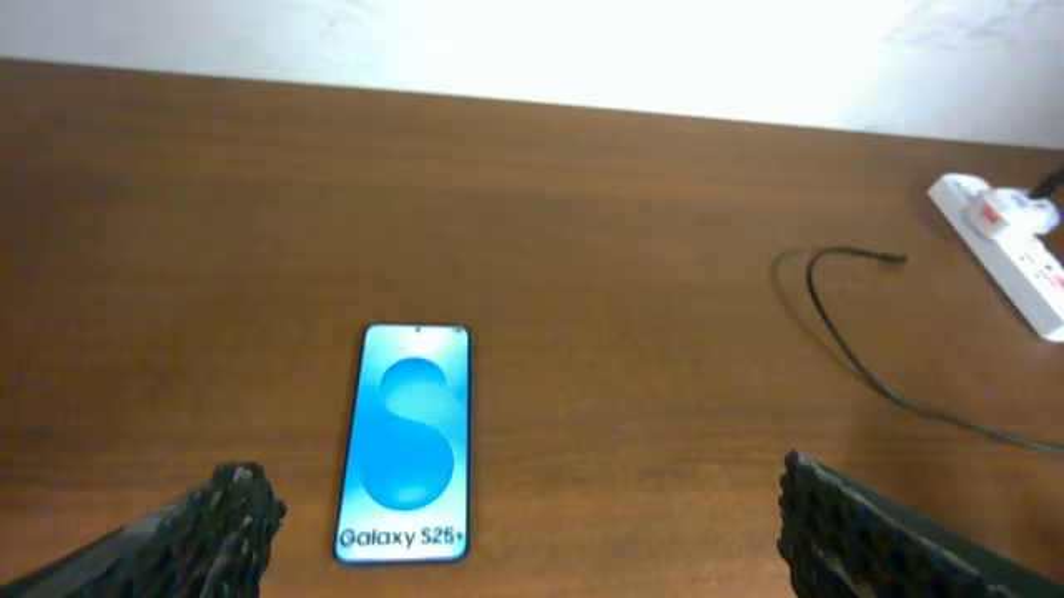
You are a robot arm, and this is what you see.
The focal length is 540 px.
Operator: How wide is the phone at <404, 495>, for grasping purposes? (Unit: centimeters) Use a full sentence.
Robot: The breadth of the phone at <404, 495> is about 7.4 centimeters.
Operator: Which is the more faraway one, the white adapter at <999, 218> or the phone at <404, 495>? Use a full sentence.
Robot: Of the white adapter at <999, 218> and the phone at <404, 495>, the one farther from the camera is the white adapter.
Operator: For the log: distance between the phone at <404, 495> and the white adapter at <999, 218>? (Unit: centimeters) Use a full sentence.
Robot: The segment joining the phone at <404, 495> and the white adapter at <999, 218> has a length of 59.9 centimeters.
